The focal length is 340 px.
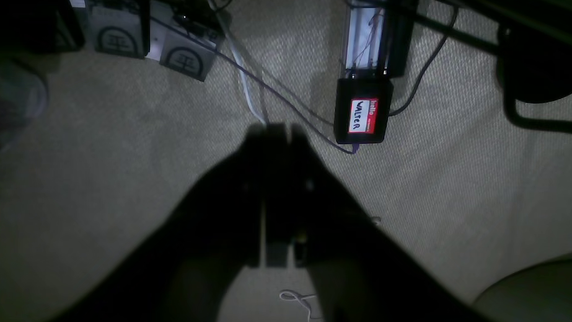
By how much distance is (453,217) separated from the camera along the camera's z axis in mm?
461

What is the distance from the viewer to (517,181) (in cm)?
43.1

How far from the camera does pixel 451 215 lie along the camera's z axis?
1.509 feet

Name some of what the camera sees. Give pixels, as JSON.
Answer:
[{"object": "black labelled box", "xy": [364, 111]}]

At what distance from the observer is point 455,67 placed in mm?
358

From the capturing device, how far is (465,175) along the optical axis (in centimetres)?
42.8
